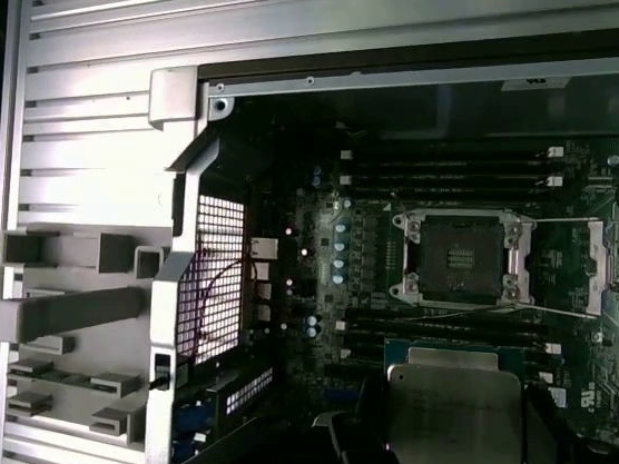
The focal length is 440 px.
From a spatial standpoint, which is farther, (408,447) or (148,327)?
(148,327)

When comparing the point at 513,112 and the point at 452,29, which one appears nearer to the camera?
the point at 513,112

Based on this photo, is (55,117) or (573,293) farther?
(55,117)

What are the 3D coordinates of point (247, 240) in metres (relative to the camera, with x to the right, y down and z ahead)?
(-0.046, 0.007, 0.330)

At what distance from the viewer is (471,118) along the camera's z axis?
0.27 m

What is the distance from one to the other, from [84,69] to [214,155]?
0.30 metres

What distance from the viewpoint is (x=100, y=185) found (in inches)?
16.71

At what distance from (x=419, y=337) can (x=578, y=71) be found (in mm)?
201

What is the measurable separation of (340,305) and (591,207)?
18.2 cm

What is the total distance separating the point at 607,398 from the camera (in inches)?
11.22

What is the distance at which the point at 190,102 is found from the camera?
223 mm

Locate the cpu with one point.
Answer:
(454, 412)

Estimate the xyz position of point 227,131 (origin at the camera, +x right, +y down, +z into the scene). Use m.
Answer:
(-0.045, -0.055, 0.240)

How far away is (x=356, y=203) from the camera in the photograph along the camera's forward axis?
0.34 m

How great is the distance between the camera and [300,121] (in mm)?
288

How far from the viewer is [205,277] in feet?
0.87

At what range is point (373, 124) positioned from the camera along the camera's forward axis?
0.29 m

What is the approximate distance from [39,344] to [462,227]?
40.1 centimetres
